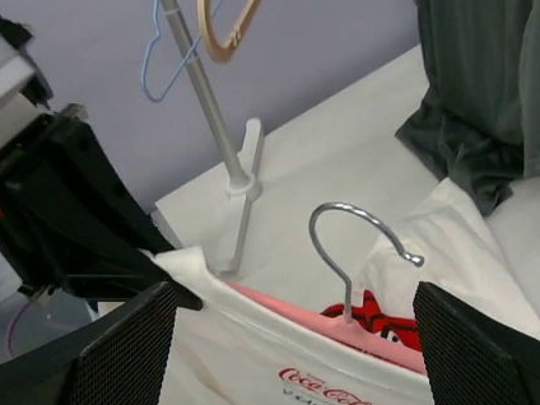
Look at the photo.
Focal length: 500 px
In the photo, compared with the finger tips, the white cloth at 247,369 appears lower.
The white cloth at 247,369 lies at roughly 329 millimetres from the camera.
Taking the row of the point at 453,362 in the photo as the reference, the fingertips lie above it.
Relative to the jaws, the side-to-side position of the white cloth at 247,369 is 30 millimetres left.
